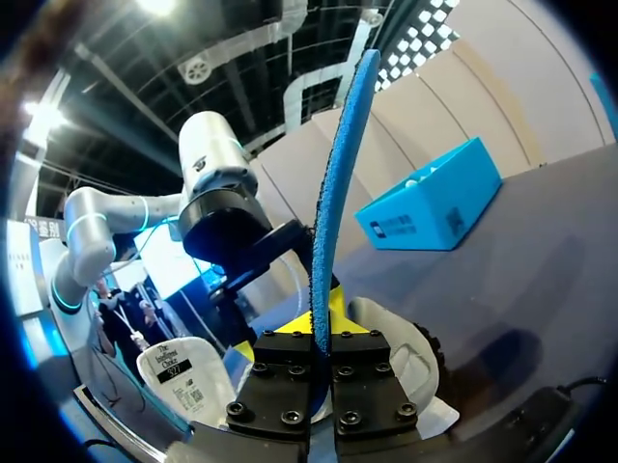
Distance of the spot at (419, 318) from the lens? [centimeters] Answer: around 23.2 cm
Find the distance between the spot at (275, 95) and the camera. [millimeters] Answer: around 4122 mm
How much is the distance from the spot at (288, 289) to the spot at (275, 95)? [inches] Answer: around 186.4 in
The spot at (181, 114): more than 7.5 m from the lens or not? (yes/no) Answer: no
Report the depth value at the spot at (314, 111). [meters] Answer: around 5.312 m
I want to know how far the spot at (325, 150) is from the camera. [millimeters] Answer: around 1788 mm
